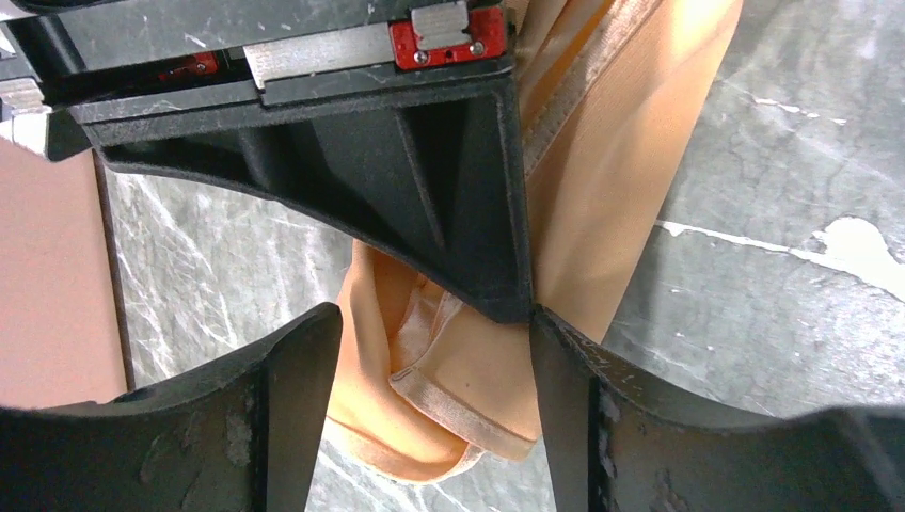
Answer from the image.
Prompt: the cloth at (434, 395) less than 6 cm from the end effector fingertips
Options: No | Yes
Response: Yes

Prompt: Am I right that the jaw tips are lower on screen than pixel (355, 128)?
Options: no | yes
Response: yes

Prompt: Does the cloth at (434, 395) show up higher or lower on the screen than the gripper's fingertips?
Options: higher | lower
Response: lower

